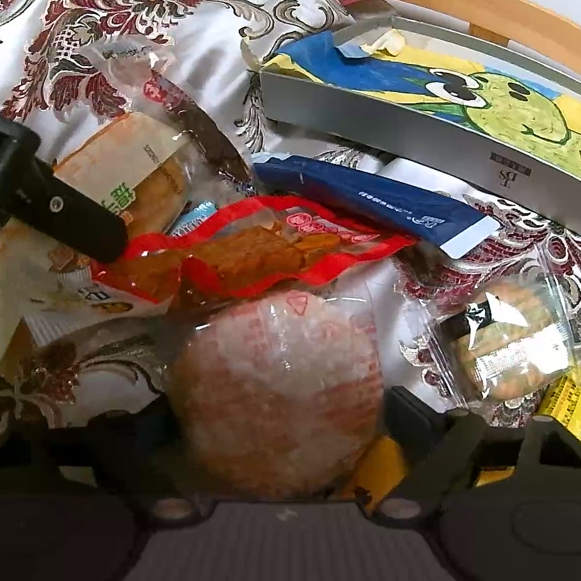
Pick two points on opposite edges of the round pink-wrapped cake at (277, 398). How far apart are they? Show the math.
Actual size ≈ 6.3 cm
Edges: (182, 429), (379, 366)
Size in the image = √((379 − 182)² + (429 − 366)²) = 207 px
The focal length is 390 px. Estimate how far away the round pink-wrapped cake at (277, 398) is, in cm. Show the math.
Depth = focal length × actual size ÷ size in the image = 390 × 6.3 ÷ 207 = 11.9 cm
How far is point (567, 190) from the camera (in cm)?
15.8
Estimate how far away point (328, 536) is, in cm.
5.1
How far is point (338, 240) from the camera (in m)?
0.158
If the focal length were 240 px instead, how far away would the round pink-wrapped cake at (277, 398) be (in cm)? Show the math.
Depth = focal length × actual size ÷ size in the image = 240 × 6.3 ÷ 207 = 7.3 cm
